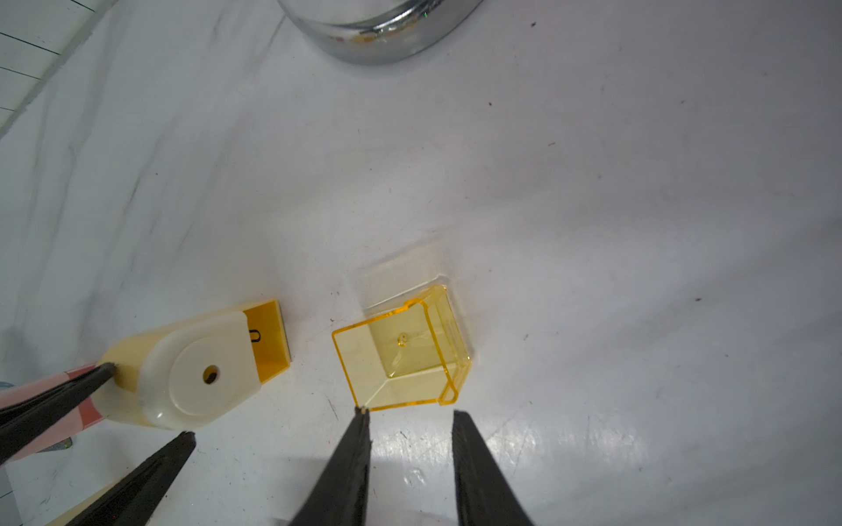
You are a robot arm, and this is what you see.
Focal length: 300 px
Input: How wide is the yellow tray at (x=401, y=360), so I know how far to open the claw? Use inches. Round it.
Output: Around 2 inches across.
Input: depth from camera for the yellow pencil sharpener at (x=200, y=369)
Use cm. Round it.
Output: Approximately 14 centimeters.
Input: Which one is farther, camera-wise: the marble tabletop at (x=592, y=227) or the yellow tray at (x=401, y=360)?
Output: Probably the yellow tray.
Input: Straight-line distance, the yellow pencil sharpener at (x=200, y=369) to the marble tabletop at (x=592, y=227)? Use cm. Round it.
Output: 20 centimeters
